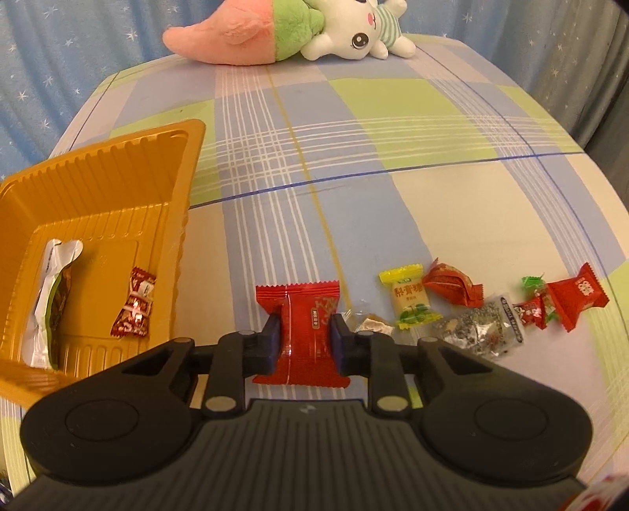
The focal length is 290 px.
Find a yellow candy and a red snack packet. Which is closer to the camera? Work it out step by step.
Yellow candy: at (409, 300), depth: about 18.1 cm
Red snack packet: at (302, 334), depth: about 14.4 cm
Depths: 14.4 < 18.1
Closer: red snack packet
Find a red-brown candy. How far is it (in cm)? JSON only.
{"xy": [133, 302], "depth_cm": 17.5}
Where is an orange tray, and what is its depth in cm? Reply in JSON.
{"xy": [117, 173], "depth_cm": 20.8}
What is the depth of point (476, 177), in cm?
25.3
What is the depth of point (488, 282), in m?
0.197
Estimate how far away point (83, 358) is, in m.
0.166
